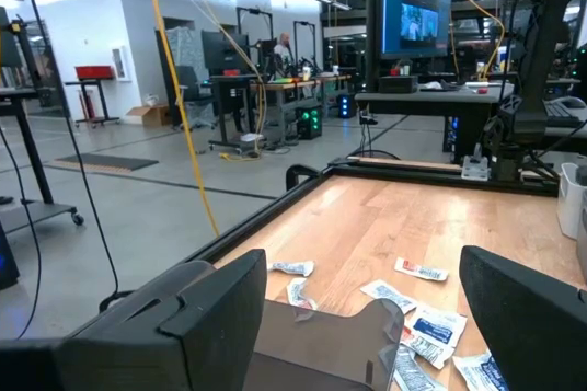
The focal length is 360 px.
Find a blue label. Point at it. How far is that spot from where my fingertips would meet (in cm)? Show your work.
Where the fingertips would meet: at (361, 259), depth ≈ 11.0 cm
Blue label: at (436, 331), depth ≈ 33.3 cm
Ahead = object depth − fingertip depth = 33.3 − 11.0 = 22.3 cm
Right of the fingertips ≈ 9.2 cm
Down from the fingertips ≈ 10.7 cm
Distance = √(ahead² + right² + down²) = √(22.3² + 9.2² + 10.7²) = 26.4 cm
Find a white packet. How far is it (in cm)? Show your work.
Location: (377, 288)
Opposite edges: (369, 285), (414, 308)
Span in pixels = √((414 − 369)² + (308 − 285)²) = 51 px
Physical span ≈ 5.7 cm
Distance from the camera = focal length × physical span / span in pixels = 360 × 5.7 / 51 = 40.2 cm
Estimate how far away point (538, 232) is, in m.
0.525
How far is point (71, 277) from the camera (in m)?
1.971
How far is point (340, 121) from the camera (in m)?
5.755
